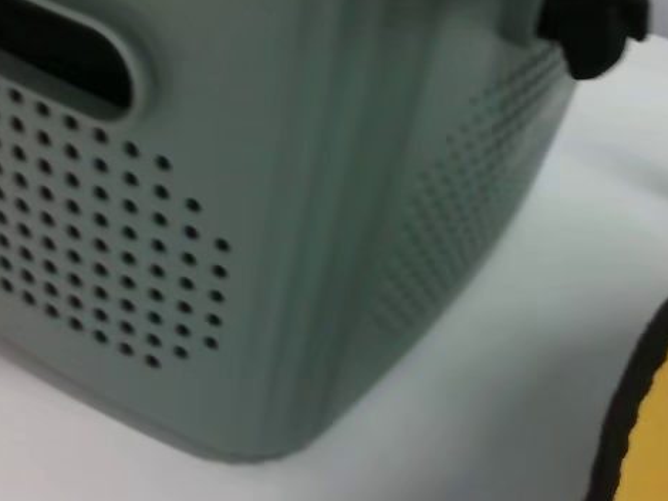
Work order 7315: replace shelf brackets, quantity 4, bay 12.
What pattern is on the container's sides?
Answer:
rows of small round holes
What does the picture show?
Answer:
A close-up of a grey-green perforated plastic basket on a white surface, with part of a yellow, black-edged item at the lower right.
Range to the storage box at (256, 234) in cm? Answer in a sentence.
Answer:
It's about 25.1 cm away.
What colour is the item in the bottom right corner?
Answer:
yellow with a black edge
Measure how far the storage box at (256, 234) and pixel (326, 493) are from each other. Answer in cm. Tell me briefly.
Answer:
Roughly 11.9 cm.
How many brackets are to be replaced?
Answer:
4 brackets
